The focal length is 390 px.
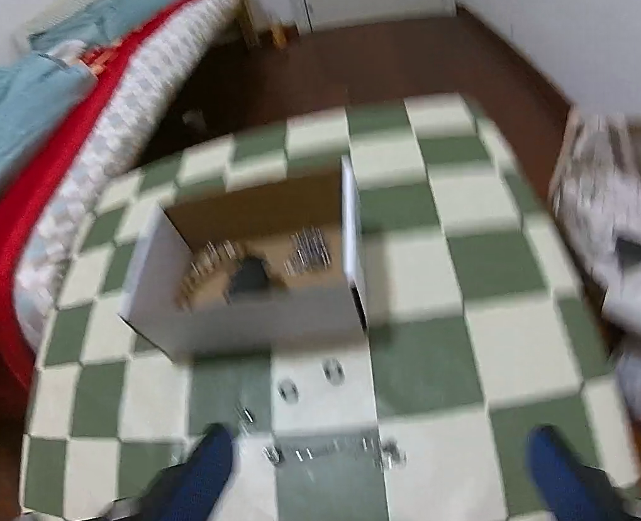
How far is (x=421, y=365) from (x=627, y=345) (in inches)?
22.23

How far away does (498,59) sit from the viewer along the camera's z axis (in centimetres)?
144.9

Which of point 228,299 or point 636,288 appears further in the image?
point 636,288

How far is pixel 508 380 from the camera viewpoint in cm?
23.9

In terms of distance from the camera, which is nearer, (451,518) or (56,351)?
(451,518)

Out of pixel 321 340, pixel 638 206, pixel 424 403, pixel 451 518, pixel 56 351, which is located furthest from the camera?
pixel 638 206

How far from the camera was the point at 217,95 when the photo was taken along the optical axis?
1702 millimetres

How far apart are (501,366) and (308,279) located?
0.17 metres

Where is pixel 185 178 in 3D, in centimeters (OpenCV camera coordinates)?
(-18.0, -11.2, 48.7)

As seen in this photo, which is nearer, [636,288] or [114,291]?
[114,291]

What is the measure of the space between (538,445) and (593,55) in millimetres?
1233

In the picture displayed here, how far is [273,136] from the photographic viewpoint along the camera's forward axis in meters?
0.49

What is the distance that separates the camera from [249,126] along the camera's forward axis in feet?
4.64

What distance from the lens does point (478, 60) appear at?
4.777 feet

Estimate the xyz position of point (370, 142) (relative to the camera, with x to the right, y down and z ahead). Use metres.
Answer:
(0.055, -0.139, 0.437)

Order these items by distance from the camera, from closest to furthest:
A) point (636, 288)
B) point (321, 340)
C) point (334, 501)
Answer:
1. point (334, 501)
2. point (321, 340)
3. point (636, 288)

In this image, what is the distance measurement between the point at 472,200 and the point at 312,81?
141.3cm

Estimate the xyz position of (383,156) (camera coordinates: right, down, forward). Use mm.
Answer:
(66, -115, 415)

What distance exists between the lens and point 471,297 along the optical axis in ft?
0.94

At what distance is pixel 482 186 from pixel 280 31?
2059 mm

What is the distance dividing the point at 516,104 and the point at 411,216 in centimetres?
116.6

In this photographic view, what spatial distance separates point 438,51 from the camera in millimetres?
1558

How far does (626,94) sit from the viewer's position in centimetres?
72.0
